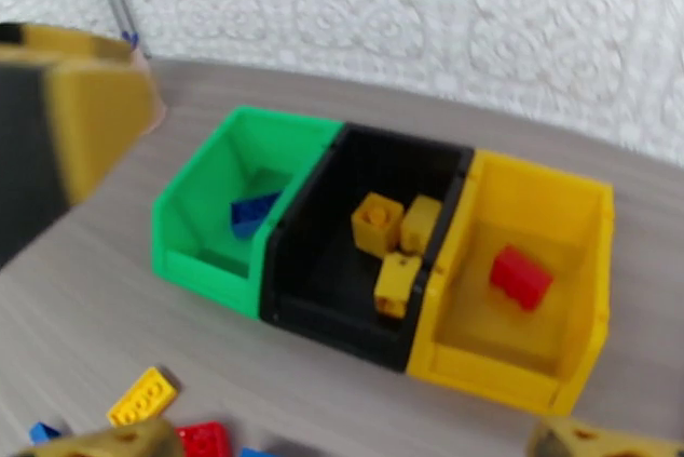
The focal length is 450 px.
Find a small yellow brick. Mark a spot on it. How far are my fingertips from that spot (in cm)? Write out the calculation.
Where the fingertips would meet: at (370, 450), depth ~ 9.0 cm
Small yellow brick: at (400, 268), depth ~ 34.8 cm
Forward = object depth - fingertip depth = 34.8 - 9.0 = 25.8 cm
Right of the fingertips ~ 2.9 cm
Down from the fingertips ~ -1.6 cm
Distance = sqrt(forward**2 + right**2 + down**2) = sqrt(25.8**2 + 2.9**2 + (-1.6)**2) = 26.0 cm
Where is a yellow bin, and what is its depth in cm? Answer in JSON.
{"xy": [476, 316], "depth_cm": 34.8}
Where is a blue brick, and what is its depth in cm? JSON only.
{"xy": [41, 432], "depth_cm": 27.9}
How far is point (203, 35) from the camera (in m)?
0.67
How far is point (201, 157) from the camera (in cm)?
39.4
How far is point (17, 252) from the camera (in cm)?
8.9
